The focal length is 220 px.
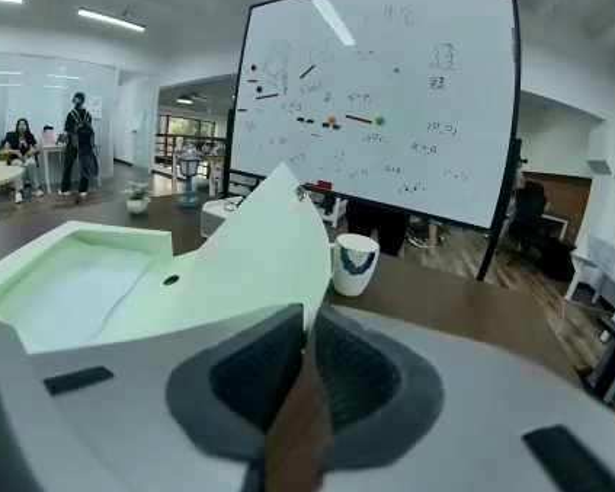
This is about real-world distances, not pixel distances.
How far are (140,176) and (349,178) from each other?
5087mm

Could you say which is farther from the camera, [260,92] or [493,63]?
[260,92]

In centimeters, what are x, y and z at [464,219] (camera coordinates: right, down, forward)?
(52.3, -7.0, 63.6)

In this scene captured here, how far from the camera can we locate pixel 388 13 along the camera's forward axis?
0.485 metres

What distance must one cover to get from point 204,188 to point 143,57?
3641 millimetres

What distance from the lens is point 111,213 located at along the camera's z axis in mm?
514

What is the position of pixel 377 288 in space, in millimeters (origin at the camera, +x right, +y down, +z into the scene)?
(130, 83, 409)

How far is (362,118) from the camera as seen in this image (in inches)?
26.68

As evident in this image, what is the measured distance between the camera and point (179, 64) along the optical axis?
3262 millimetres

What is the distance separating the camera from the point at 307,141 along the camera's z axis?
803mm

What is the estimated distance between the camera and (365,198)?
30.41 inches

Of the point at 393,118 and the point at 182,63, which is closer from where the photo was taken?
the point at 393,118

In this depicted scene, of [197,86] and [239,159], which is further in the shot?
[197,86]

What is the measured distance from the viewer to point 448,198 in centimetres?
63.9

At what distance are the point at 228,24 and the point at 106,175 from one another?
3.957m

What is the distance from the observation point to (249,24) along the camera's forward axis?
72.0 cm

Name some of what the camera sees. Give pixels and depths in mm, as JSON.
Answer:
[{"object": "whiteboard", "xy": [384, 99], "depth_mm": 621}]

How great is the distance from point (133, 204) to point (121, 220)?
5.9 cm
